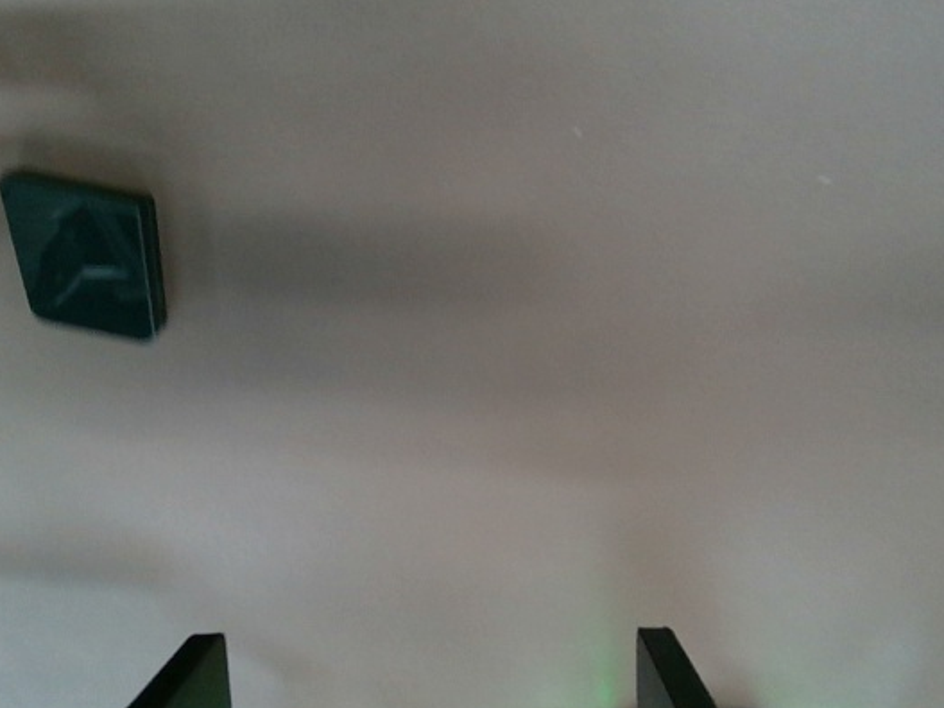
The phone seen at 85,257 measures 0.075 meters across.
